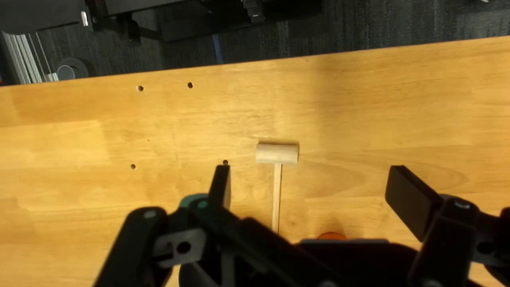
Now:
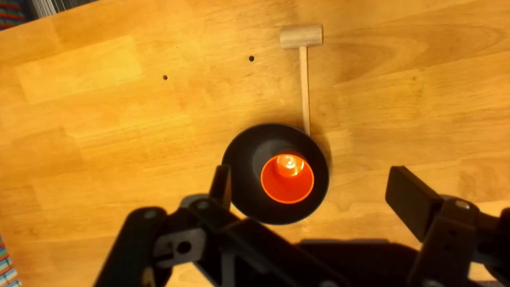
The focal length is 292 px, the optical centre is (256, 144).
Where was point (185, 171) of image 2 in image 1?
hidden
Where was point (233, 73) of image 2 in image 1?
[205, 173]
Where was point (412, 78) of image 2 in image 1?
[380, 204]
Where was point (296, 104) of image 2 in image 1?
[267, 211]
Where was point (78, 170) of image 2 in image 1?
[29, 242]
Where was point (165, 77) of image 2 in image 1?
[133, 166]
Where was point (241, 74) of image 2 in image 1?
hidden
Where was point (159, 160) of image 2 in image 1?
hidden
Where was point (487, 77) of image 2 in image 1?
hidden
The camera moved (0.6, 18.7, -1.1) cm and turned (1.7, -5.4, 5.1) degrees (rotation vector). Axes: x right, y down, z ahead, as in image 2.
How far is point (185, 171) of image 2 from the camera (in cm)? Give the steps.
Same point in image 1: hidden, so can't triangulate
Depth by eye ≈ 55.8 cm
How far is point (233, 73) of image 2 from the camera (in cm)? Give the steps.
Same point in image 1: (205, 173)
Lens distortion: small
Without the rotation = (205, 173) rotated by (-1.7, 5.4, -5.1) degrees = (236, 185)
Shift in y = 185 - 73 = 112 px
Pixels from centre = 185 - 144 = 41 px
Depth = (focal length * move down - pixels from centre * move ahead) / shift = (292 * 18.7 - 41 * (-1.1)) / 112 = (5460.4 - (-45.1)) / 112 = 5505.5 / 112 = 49.2 cm
